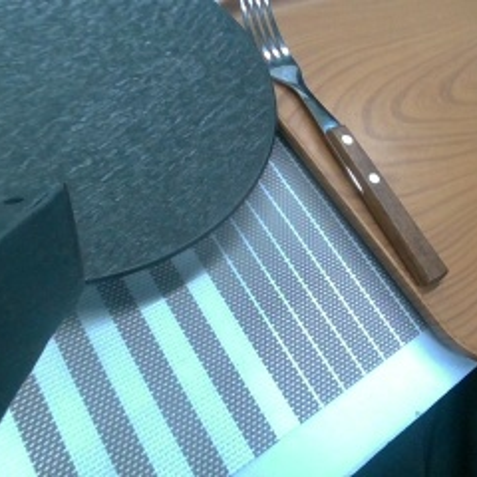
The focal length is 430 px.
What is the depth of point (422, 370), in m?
0.200
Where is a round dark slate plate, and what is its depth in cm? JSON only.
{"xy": [100, 94], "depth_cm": 21.6}
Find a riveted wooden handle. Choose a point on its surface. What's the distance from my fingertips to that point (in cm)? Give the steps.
Where the fingertips would meet: at (287, 220), depth ≈ 10.8 cm
Riveted wooden handle: at (418, 255), depth ≈ 21.3 cm
Forward = object depth − fingertip depth = 21.3 − 10.8 = 10.5 cm
Right of the fingertips ≈ 6.9 cm
Down from the fingertips ≈ 1.3 cm
Straight-line distance = √(forward² + right² + down²) = √(10.5² + 6.9² + 1.3²) = 12.6 cm
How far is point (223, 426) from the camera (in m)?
0.169
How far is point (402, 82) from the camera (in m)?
0.284
